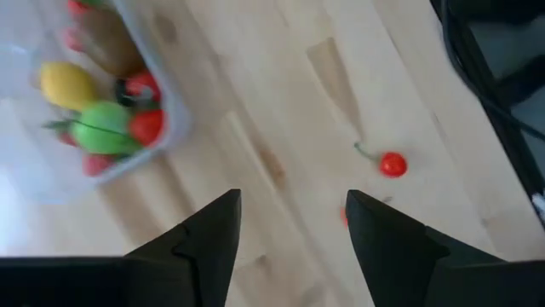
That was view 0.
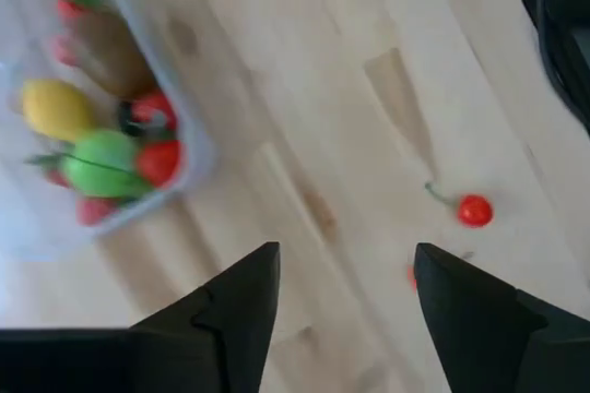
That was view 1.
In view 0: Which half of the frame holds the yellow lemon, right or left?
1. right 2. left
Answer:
2
